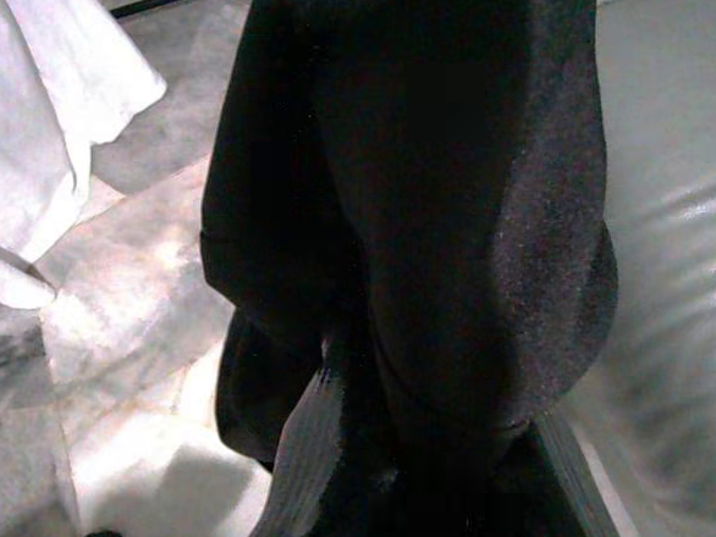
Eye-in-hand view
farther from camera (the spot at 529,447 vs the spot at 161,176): The spot at 161,176.
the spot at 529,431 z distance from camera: 62 millimetres.
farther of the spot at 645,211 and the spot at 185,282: The spot at 185,282.
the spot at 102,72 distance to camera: 784 millimetres.
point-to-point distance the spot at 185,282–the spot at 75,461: 282 millimetres.
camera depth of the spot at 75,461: 674 millimetres.
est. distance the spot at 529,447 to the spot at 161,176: 875 millimetres.
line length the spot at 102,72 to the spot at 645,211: 799 millimetres.
